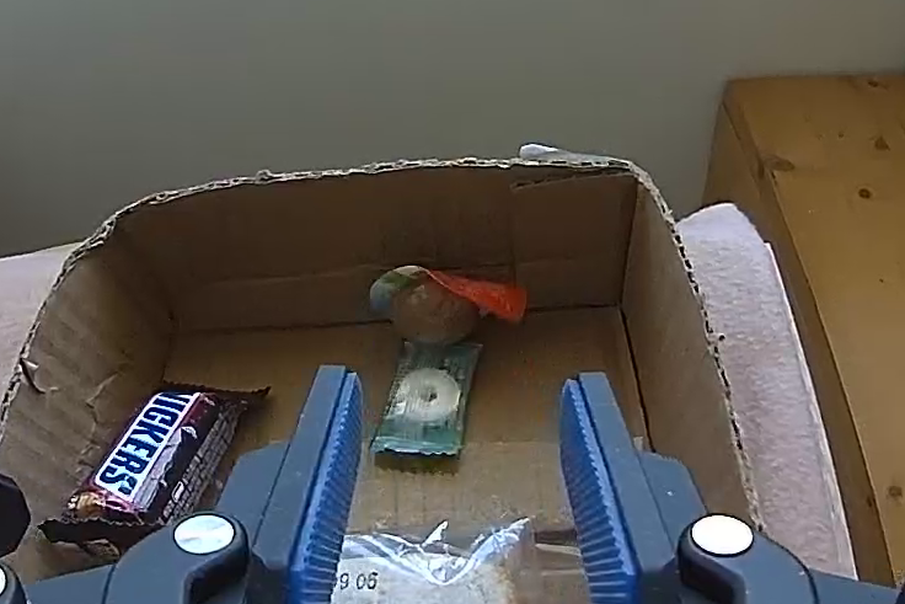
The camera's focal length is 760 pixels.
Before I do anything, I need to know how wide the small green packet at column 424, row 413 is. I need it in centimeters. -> It's about 2.3 centimeters across.
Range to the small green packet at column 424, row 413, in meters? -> 0.214 meters.
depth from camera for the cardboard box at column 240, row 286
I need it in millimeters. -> The depth is 242 millimeters.
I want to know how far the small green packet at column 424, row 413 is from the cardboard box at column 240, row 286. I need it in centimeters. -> I'd say 7.6 centimeters.
